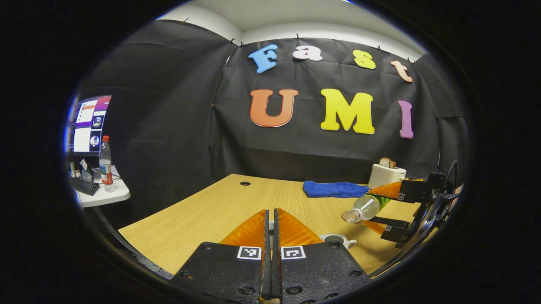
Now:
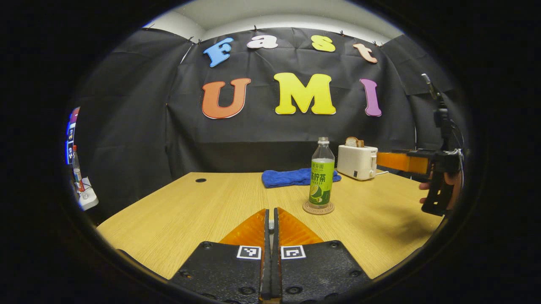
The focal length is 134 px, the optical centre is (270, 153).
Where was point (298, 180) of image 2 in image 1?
[336, 193]
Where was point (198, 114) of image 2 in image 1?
[245, 119]
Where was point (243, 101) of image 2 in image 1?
[291, 113]
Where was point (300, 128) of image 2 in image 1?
[342, 145]
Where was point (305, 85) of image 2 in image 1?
[349, 103]
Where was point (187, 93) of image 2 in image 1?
[234, 97]
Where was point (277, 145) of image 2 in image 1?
[319, 159]
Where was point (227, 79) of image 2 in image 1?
[275, 88]
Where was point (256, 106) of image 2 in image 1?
[302, 119]
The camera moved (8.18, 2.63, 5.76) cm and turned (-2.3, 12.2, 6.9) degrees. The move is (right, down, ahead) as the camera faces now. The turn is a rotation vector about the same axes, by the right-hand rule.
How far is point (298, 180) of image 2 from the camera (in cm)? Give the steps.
Same point in image 1: (336, 193)
Lens distortion: too large to triangulate
Depth ≈ 50.0 cm
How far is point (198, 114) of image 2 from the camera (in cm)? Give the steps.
Same point in image 1: (245, 119)
Lens distortion: too large to triangulate
Depth ≈ 69.0 cm
